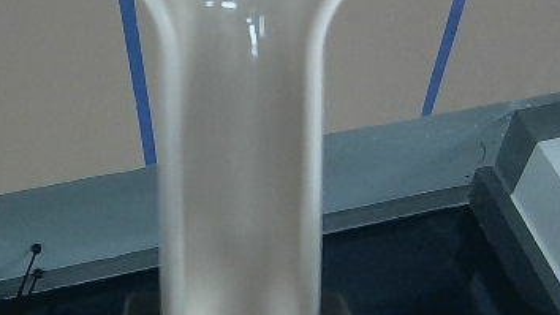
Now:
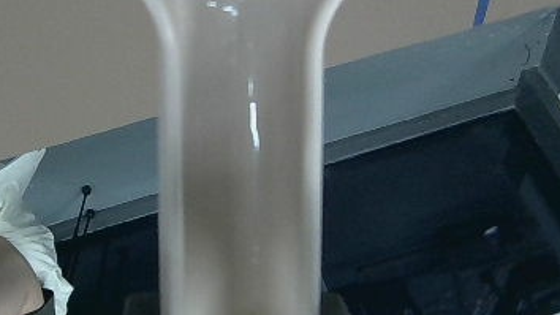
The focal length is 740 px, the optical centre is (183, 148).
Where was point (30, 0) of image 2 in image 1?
out of view
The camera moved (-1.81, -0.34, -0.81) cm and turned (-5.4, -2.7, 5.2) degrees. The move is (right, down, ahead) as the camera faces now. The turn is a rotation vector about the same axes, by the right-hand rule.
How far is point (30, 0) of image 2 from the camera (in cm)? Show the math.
In image 1: out of view, so can't triangulate
Estimated depth ≈ 48.6 cm
